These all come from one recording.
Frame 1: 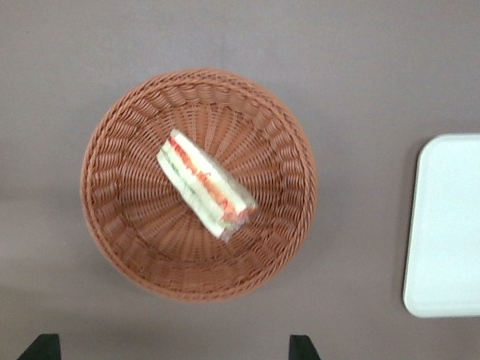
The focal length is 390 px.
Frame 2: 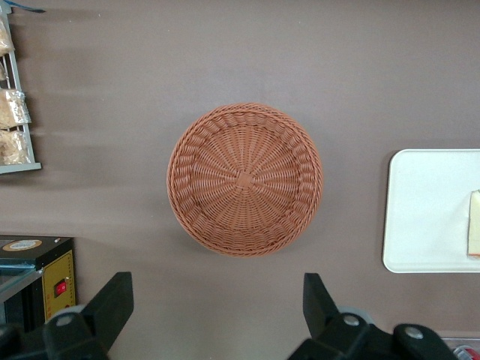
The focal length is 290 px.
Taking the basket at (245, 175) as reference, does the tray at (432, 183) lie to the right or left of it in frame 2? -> right
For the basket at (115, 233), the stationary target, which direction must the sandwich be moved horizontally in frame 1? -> left
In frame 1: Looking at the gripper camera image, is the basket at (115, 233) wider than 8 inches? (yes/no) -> yes
